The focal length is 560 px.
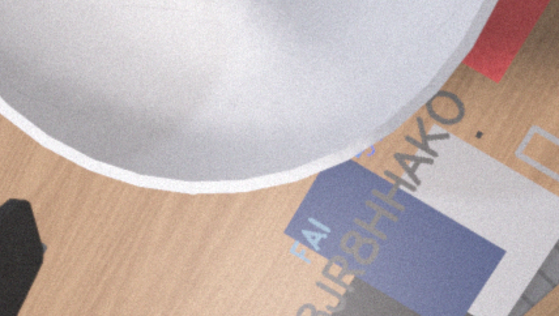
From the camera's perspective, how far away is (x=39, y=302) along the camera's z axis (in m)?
0.21

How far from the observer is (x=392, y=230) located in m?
0.18

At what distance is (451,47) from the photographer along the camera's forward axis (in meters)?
0.13

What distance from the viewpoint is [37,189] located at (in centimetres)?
20.1

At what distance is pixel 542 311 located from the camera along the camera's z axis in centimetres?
82.8

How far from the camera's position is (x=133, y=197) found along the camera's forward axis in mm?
197

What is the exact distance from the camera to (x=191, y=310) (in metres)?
0.20

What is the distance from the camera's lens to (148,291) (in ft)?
0.66
